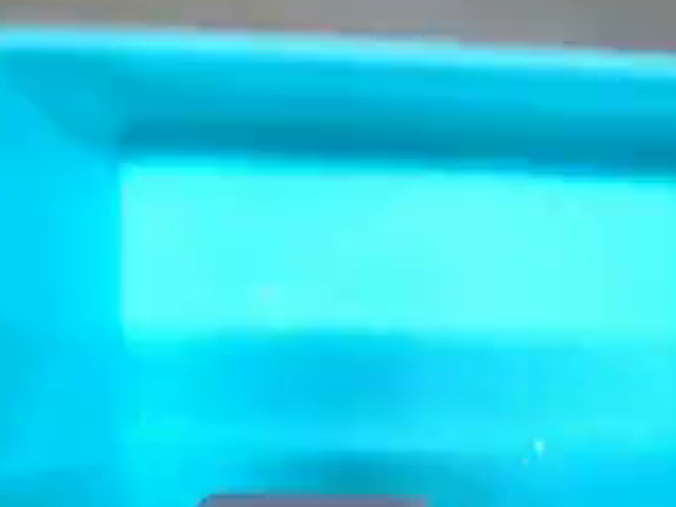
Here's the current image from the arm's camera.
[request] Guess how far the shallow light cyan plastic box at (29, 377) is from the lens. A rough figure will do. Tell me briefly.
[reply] Depth: 23 centimetres.
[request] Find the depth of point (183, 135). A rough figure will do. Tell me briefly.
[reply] Looks like 29 centimetres.
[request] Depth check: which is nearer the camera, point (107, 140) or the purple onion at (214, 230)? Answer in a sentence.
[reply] I don't see a purple onion.
